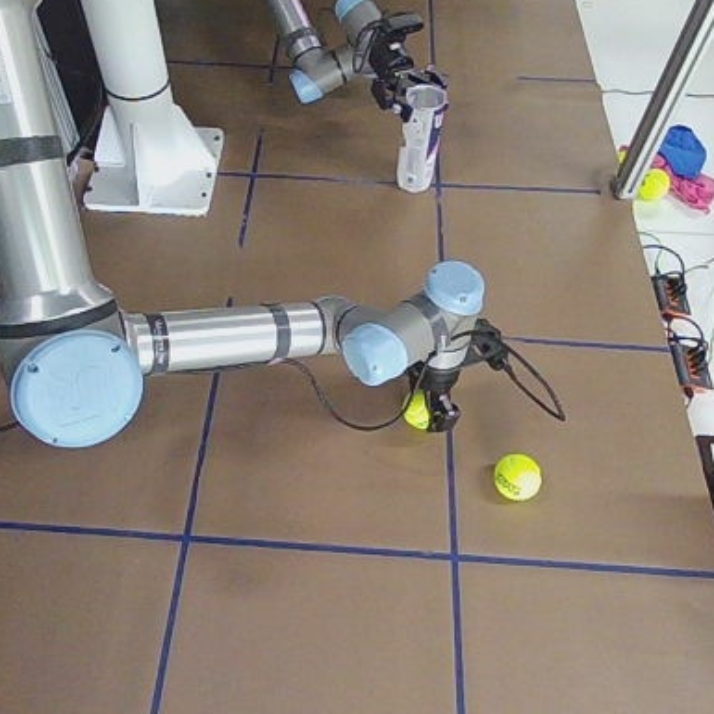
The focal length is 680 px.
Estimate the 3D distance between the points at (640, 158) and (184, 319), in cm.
99.6
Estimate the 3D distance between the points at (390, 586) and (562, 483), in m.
0.33
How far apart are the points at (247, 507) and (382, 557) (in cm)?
21.8
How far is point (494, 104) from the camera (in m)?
1.64
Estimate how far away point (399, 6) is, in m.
1.88
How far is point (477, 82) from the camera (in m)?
1.69
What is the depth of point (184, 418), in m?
1.14
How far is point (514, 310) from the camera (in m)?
1.27
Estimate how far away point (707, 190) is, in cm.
158.5
